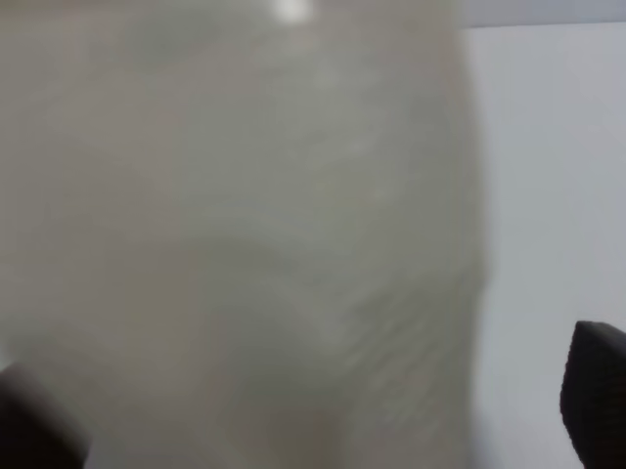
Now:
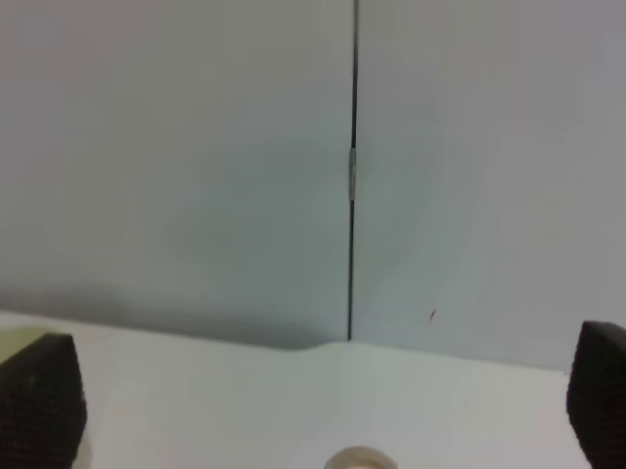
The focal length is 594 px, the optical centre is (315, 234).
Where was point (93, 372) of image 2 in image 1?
out of view
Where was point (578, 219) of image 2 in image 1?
out of view
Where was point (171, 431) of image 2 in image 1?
out of view
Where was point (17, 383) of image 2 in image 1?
on the gripper
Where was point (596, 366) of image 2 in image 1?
on the gripper
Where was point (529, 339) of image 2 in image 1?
out of view
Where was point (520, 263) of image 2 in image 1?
out of view
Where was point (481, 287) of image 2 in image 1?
out of view
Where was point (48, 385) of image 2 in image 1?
on the gripper
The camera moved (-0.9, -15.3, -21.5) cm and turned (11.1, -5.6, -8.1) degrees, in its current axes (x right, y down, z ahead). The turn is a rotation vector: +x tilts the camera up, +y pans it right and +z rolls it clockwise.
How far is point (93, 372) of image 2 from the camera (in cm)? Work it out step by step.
In image 1: out of view, so can't triangulate
Depth ~ 52.2 cm
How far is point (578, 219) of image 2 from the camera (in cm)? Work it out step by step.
In image 1: out of view, so can't triangulate
Depth ~ 44.9 cm
